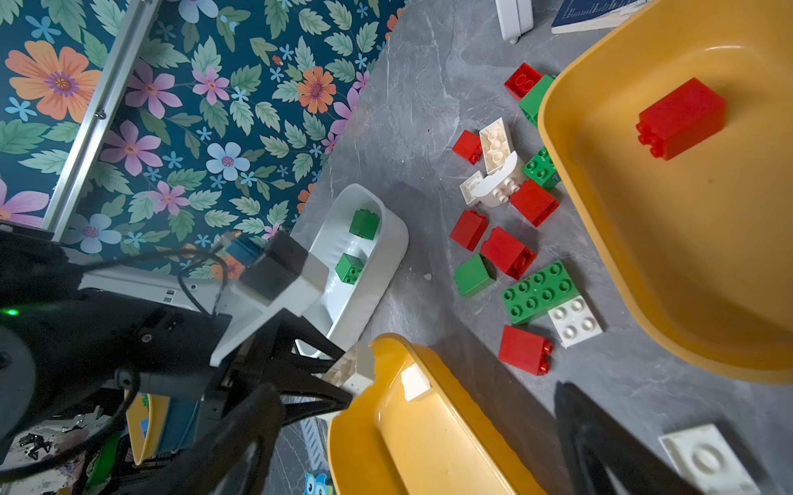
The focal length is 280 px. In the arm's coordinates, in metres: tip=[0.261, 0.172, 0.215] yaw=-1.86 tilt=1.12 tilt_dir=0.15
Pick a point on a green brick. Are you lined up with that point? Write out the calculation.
Green brick: pixel (546, 289)
Where the gripper would land if lowered straight down: (571, 394)
Offset right in the image: about 0.005 m, ignoring height (the point only appears left of the landing spot because of the viewpoint)
Offset up in the image: about 0.078 m
Image right, in the arm's axes = (cos(yaw), sin(yaw)) = (cos(-1.86), sin(-1.86)) = (-0.285, -0.958)
Image up, in the arm's axes = (-sin(yaw), cos(yaw)) = (0.958, -0.285)
Move = offset right * image right + offset up * image up = 0.005 * (-0.285, -0.958) + 0.078 * (0.958, -0.285) = (0.073, -0.027) m
Target = tip + move = (0.261, 0.172) + (0.073, -0.027) = (0.334, 0.145) m
Length of the move = sqrt(0.073^2 + (-0.027)^2) = 0.078 m
Lined up (within 0.02 m)? 0.078 >= 0.02, so no
